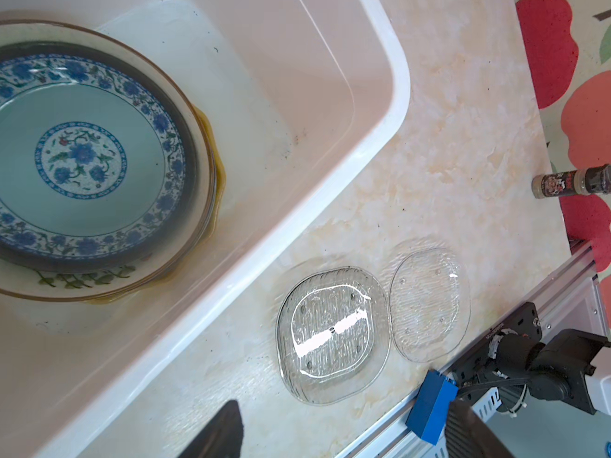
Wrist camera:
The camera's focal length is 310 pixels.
> Do your fingertips sit left of the blue patterned plate at x=57, y=148?
No.
> which direction does the plastic bin at x=215, y=21 need to be dragged to reach the blue patterned plate at x=57, y=148, right or left?
Left.
> To put the blue patterned plate at x=57, y=148 at the plastic bin at x=215, y=21, which way in the frame must it move? Answer with up or down.
Up.
> If the gripper were moved 10 cm forward, would its fingertips stop short of the blue patterned plate at x=57, y=148?
Yes.
